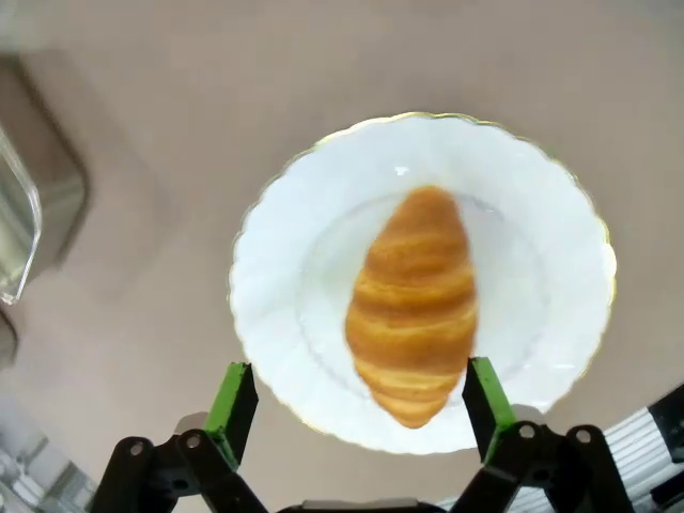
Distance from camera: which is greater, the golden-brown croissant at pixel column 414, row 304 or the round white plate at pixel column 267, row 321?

the round white plate

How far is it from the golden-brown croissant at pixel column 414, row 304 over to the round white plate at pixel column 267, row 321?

roughly 9.6 cm

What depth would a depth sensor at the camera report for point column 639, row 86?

roughly 13.7 cm

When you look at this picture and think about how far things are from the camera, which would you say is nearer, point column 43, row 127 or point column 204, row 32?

point column 204, row 32

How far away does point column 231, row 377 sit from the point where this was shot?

roughly 13.3 cm

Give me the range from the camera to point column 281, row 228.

roughly 19.6 cm

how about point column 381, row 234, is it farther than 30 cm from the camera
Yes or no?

no

